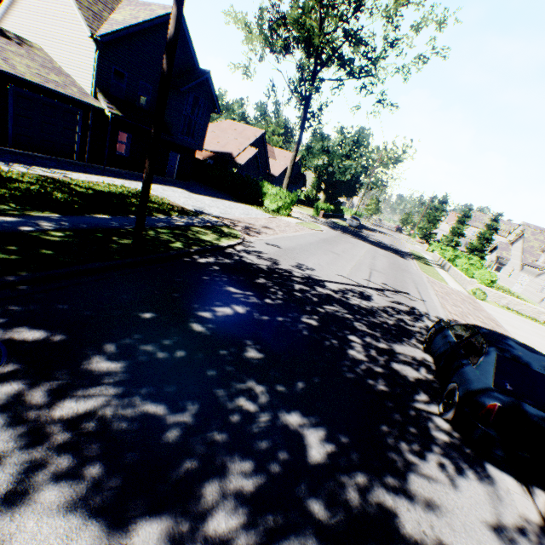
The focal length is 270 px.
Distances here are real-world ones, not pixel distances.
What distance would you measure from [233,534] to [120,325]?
344 cm

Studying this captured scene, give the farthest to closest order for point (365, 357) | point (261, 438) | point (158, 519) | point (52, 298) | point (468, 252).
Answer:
point (468, 252) → point (365, 357) → point (52, 298) → point (261, 438) → point (158, 519)

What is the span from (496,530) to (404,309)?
26.5ft

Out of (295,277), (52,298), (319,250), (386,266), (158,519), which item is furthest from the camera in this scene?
(386,266)

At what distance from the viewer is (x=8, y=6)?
17.9m

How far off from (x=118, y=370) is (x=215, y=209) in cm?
1490

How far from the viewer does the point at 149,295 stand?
5.80m

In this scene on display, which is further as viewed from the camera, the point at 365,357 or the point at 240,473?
the point at 365,357

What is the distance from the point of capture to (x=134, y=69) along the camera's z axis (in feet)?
58.9

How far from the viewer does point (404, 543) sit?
9.73 ft

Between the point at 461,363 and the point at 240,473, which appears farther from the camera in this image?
the point at 461,363

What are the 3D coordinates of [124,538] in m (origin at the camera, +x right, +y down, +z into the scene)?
(-1.24, 2.23, 2.28)

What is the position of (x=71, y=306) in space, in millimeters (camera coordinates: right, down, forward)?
(-3455, 594, 4695)

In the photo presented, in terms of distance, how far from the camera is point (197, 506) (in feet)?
8.70

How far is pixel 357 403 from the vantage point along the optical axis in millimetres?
4816

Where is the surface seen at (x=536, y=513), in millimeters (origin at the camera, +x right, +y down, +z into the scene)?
(3805, 3473, 3934)

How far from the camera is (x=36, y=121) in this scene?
48.3ft

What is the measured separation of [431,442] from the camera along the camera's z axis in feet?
14.9

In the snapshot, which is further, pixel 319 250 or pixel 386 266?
pixel 386 266

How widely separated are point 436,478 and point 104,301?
6129 mm

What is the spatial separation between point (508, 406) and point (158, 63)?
25.4 m

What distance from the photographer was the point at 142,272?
666 centimetres

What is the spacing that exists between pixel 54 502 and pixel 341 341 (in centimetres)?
568
